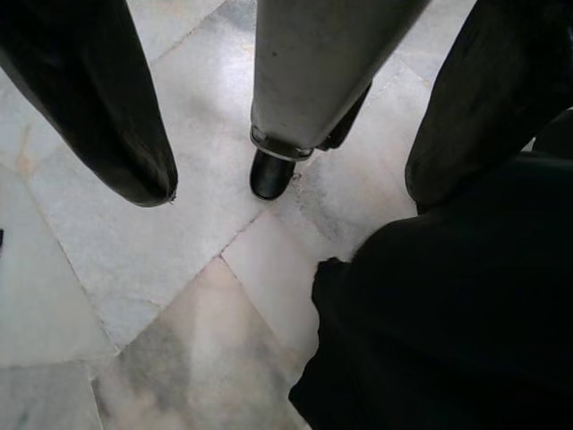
- the spot at (179, 132) distance to camera: 24 inches.
- the spot at (286, 365) depth (from camera): 23 inches.
- depth to the spot at (93, 224): 23 inches.
- more distant: the spot at (451, 177) or the spot at (29, 366): The spot at (29, 366).
- the spot at (196, 65) depth: 25 inches.
- camera depth of the spot at (34, 310): 22 inches.
- direct distance the spot at (34, 310)–the spot at (93, 224): 6 inches.
